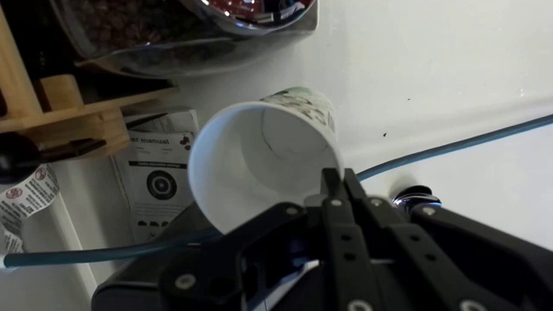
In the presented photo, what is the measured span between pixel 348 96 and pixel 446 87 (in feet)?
0.326

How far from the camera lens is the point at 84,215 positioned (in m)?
0.389

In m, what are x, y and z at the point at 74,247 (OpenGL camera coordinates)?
(-0.240, -0.106, -0.374)

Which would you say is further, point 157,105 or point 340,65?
point 157,105

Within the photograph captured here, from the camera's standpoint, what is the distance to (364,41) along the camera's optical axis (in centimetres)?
33.1

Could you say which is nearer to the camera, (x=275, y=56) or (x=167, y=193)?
(x=275, y=56)

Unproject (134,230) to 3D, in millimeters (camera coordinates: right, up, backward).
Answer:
(-211, -107, -463)

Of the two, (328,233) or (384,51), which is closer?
(328,233)

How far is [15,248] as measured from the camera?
24.0 cm

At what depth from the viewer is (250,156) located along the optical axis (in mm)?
239

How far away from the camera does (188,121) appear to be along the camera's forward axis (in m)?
0.399

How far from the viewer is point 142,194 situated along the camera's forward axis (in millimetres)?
443

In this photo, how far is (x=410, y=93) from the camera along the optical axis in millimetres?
335

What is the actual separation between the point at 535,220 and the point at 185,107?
42.3 centimetres

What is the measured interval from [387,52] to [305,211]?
0.266 m

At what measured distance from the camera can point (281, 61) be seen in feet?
1.176

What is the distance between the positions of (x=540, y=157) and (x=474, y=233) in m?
0.300

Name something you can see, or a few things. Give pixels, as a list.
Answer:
- blue cable (453,145)
